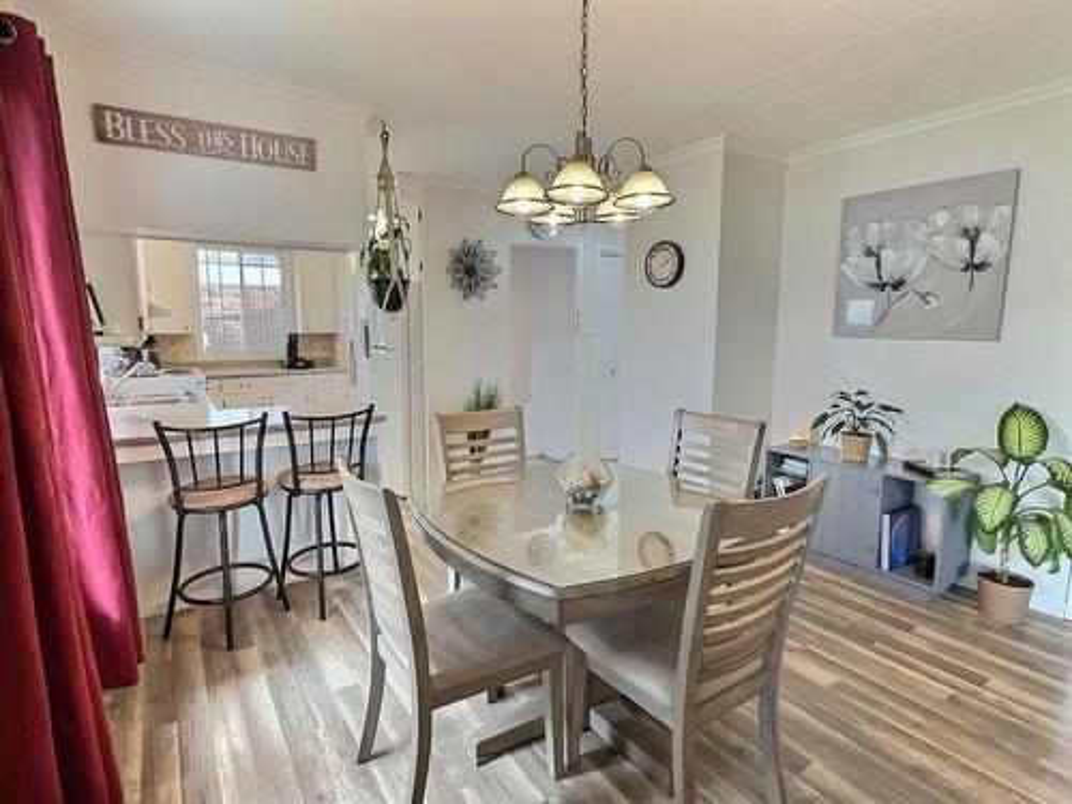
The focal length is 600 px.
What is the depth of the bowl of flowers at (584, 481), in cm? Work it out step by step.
Opposite edges: (584, 453), (584, 510)
Actual span ~ 19.5 cm
Apparent span = 510 - 453 = 57 px
Depth = focal length * actual span / apparent span = 600 * 19.5 / 57 = 205.3 cm
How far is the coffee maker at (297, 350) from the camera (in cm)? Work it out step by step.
Opposite edges: (295, 332), (295, 369)
Actual span ~ 29.0 cm
Apparent span = 369 - 332 = 37 px
Depth = focal length * actual span / apparent span = 600 * 29.0 / 37 = 470.3 cm
